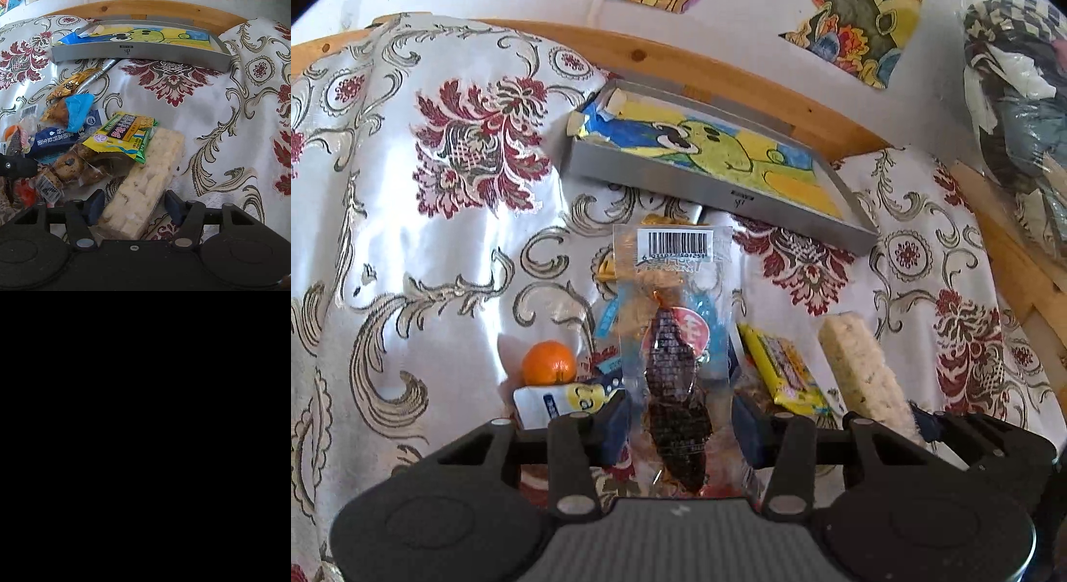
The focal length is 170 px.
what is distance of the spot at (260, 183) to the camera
13.0 cm
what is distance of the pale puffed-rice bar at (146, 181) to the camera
13.1 cm
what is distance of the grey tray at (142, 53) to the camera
26.6 cm
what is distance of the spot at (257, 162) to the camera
14.3 cm
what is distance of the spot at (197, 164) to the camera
18.6 cm
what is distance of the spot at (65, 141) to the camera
19.6 cm
